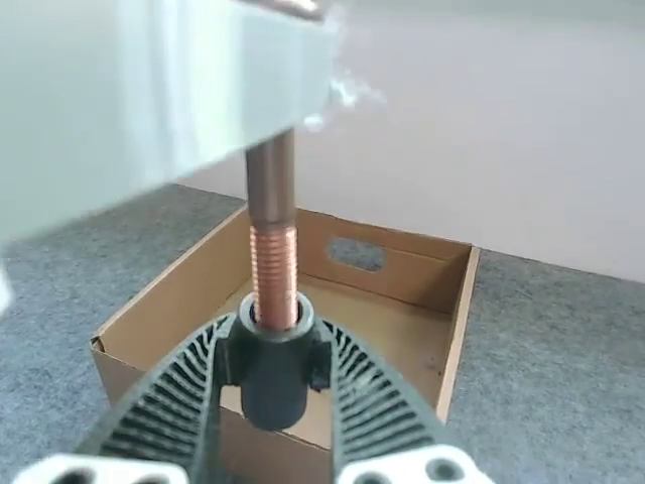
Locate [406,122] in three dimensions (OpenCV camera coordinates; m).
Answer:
(0.083, -0.101, 0.413)

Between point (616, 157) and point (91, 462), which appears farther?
point (616, 157)

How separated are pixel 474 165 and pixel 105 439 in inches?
15.23

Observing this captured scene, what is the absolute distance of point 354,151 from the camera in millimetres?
447

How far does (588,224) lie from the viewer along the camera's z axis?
39.3cm

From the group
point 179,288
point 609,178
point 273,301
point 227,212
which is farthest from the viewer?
point 227,212

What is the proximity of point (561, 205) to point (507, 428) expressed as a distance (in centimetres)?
20.7

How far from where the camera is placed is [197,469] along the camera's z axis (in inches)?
2.97

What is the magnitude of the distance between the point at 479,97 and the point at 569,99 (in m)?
0.07

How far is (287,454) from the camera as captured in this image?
22.0 cm

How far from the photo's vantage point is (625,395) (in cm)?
29.8

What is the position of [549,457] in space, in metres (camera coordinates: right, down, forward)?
(0.134, 0.127, 0.262)

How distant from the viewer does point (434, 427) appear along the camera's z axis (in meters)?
0.08

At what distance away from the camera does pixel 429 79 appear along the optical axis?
15.26 inches

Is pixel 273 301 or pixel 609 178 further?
pixel 609 178

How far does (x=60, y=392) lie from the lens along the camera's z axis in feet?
0.98

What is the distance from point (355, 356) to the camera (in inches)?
4.09

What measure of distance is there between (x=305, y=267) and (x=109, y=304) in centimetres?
16.3

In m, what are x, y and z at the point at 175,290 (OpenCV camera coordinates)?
(-0.091, 0.037, 0.301)

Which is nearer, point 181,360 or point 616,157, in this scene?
point 181,360

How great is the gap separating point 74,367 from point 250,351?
26.5cm

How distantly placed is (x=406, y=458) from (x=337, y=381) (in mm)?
25

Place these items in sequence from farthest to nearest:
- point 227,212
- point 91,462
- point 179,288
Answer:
point 227,212 > point 179,288 > point 91,462
